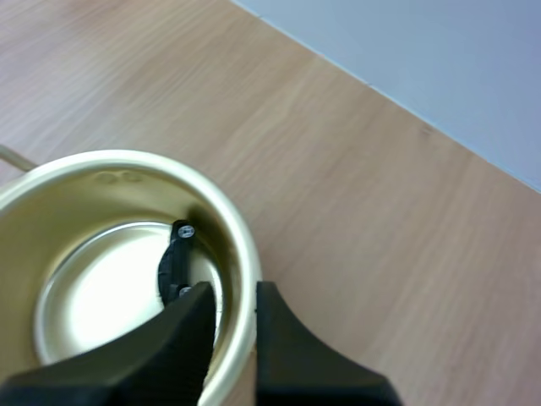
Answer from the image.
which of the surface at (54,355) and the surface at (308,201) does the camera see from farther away surface at (308,201)
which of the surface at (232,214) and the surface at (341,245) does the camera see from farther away surface at (341,245)
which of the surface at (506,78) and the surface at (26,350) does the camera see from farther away surface at (506,78)
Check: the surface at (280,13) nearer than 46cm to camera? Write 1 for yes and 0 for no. 1
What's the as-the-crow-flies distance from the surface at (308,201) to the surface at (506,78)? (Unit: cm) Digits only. 17.5
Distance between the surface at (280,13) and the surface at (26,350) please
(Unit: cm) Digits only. 35.0
